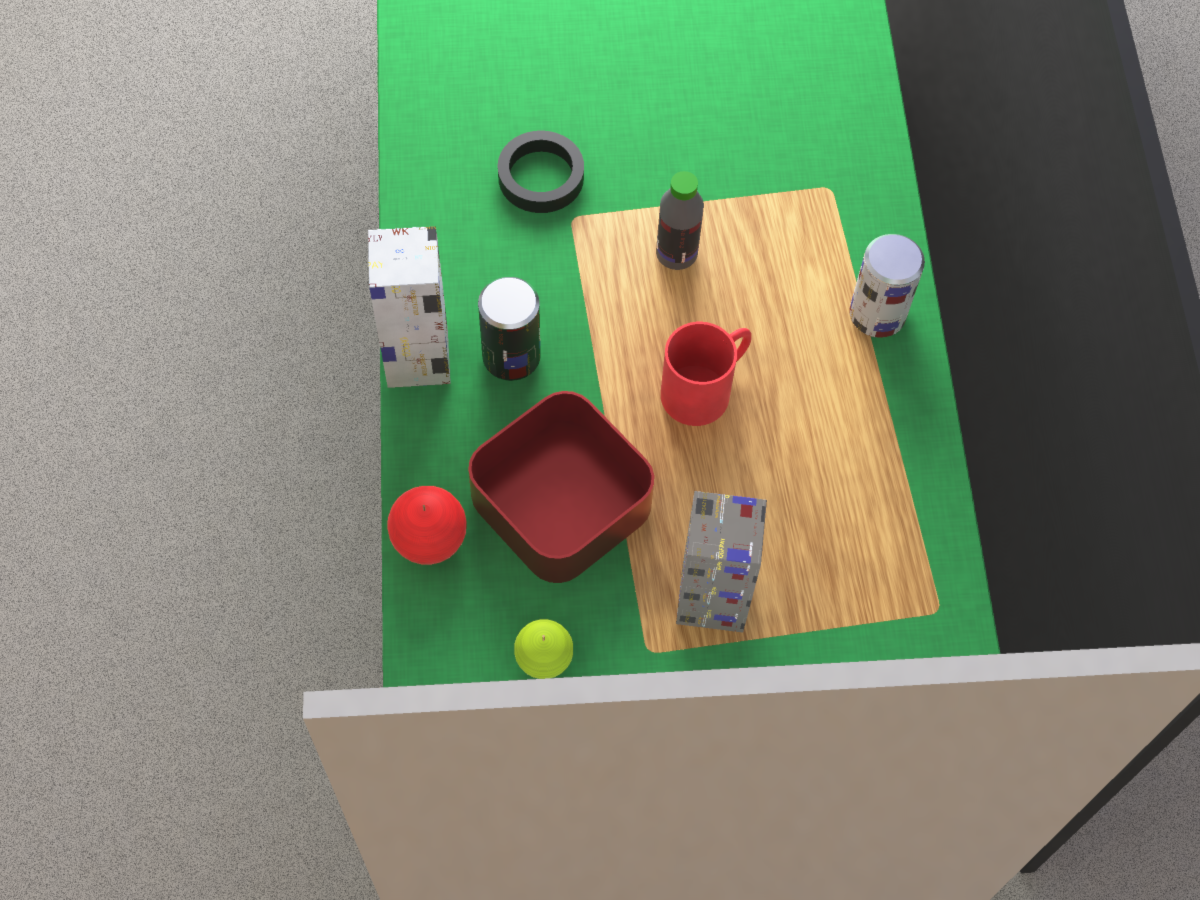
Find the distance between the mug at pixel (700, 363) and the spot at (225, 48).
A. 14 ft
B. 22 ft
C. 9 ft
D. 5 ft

D.

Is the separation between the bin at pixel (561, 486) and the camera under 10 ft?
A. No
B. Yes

B.

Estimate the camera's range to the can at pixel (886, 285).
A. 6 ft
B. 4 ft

A.

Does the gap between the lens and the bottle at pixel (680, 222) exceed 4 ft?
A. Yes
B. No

A.

